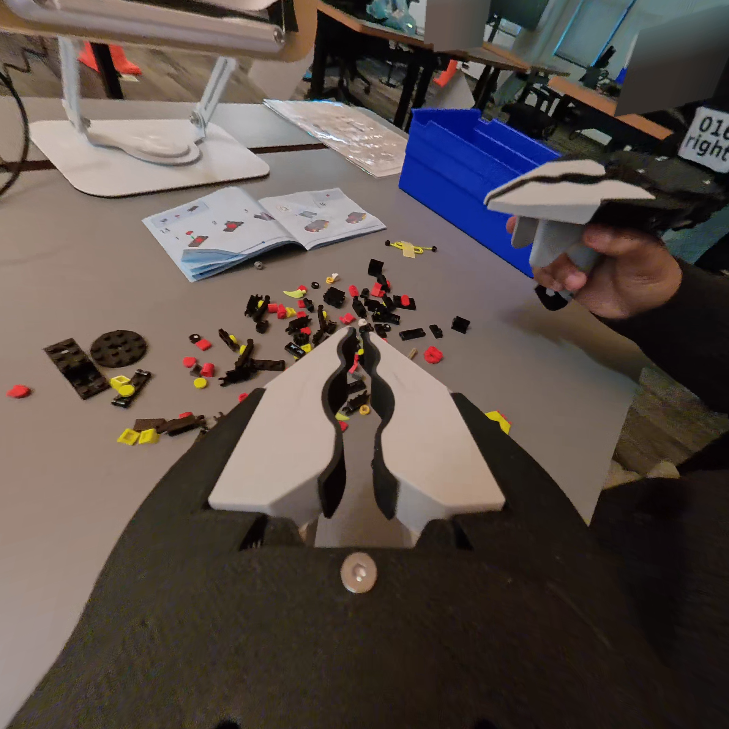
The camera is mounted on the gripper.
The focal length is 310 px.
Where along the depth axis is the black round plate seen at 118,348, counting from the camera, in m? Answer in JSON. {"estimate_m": 0.218}
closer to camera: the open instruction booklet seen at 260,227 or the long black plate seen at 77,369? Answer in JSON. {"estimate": "long black plate"}
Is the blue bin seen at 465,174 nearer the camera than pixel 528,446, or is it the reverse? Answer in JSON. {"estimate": "pixel 528,446"}
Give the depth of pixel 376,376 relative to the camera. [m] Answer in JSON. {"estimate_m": 0.104}
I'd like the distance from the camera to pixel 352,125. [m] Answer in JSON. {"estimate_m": 0.635}
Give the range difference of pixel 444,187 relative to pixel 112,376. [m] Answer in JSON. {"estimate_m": 0.249}
